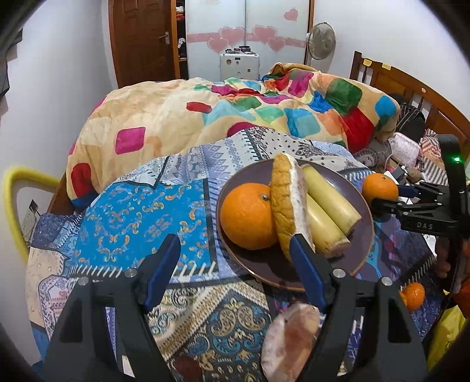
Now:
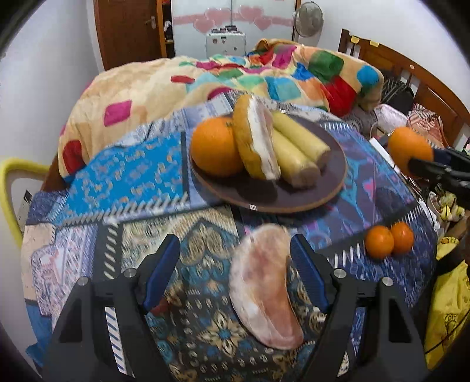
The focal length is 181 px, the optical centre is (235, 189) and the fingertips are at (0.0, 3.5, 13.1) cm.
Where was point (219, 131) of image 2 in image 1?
[256, 207]
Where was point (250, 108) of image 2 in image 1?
[291, 183]
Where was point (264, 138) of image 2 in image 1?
[305, 220]
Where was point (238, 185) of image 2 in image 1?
[269, 258]
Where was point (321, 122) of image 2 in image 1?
[346, 171]
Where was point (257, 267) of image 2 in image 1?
[289, 344]
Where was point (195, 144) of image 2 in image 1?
[228, 217]
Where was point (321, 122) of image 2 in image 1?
[346, 172]
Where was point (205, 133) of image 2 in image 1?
[241, 209]
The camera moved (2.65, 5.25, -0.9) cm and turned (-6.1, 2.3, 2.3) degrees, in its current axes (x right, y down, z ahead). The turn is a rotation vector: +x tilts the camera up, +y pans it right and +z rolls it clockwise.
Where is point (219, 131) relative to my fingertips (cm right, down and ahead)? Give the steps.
Match in image 1: (256, 207)
Lens distortion: small
Without the rotation = (256, 207) rotated by (6.1, -2.3, -2.3) degrees = (249, 187)
Shift in y = 187 - 131 = 56 px
Pixels from centre = 187 - 189 = -2 px
Depth = (focal length * move down - pixels from centre * move ahead) / shift = (181 * 5.25 - (-2) * (-0.9)) / 56 = (950.25 - 1.8) / 56 = 948.45 / 56 = 16.9 cm
Right of the camera ~ -1.5 cm
Down from the camera ~ -5.7 cm
Offset = (right, down, depth) - fingertips = (-1.5, -5.7, 16.9) - (0.0, 3.5, 13.1) = (-1.5, -9.2, 3.8) cm
Would closing now pinch that exact spot? no
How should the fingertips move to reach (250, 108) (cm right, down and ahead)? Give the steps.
Match in image 1: (291, 183)
Lens distortion: too large to triangulate
Depth ~ 15.6 cm
Right of the camera ~ 1.4 cm
Down from the camera ~ -7.6 cm
Offset = (right, down, depth) - fingertips = (1.4, -7.6, 15.6) - (0.0, 3.5, 13.1) = (1.4, -11.1, 2.5) cm
Would closing now pinch that exact spot? no
